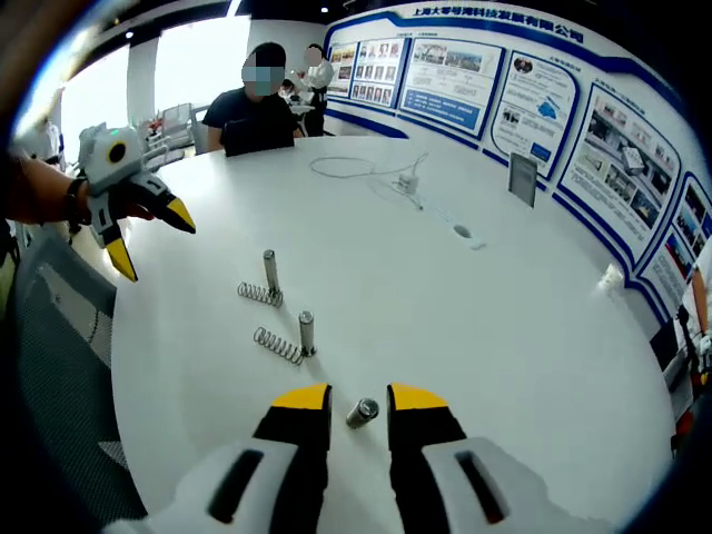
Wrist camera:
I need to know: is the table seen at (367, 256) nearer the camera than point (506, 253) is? Yes.
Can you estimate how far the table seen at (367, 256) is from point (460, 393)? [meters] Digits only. 0.212
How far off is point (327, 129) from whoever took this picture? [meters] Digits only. 3.845
